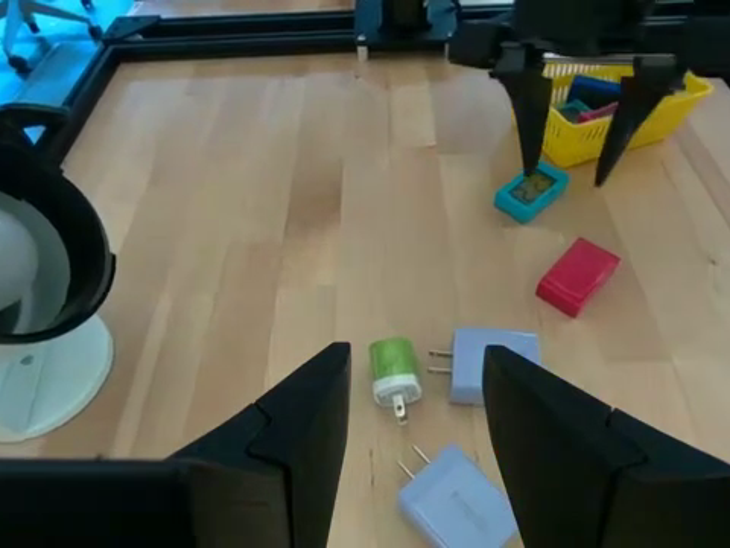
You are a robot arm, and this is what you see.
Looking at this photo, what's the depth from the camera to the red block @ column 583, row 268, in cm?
36.9 centimeters.
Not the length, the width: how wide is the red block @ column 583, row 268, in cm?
3.4 centimeters.
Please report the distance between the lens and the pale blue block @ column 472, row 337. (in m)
0.325 meters.
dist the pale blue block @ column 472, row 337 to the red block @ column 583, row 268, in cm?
11.3 centimeters.
